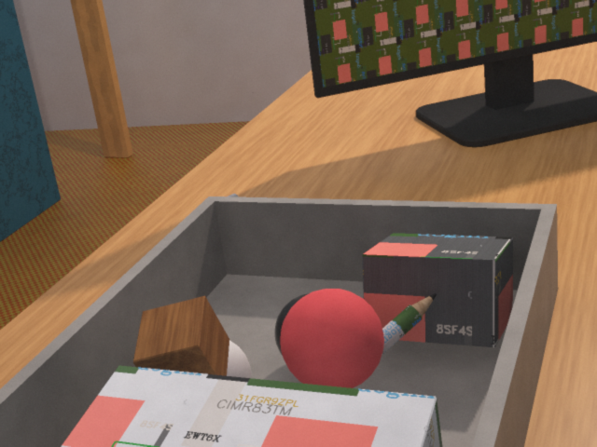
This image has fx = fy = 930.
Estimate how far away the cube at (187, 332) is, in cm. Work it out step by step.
Real size ~ 5.8 cm
Opposite edges: (139, 328), (227, 337)
Size in the image = sqrt((227 - 139)**2 + (337 - 328)**2) = 88 px
Distance = focal length * real size / size in the image = 930 * 5.8 / 88 = 61.3 cm
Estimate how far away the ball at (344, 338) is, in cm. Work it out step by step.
Real size ~ 6.5 cm
Opposite edges: (281, 332), (384, 342)
Size in the image = sqrt((384 - 281)**2 + (342 - 332)**2) = 103 px
Distance = focal length * real size / size in the image = 930 * 6.5 / 103 = 58.7 cm
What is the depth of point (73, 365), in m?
0.626
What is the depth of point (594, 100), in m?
1.157
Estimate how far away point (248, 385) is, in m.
0.532
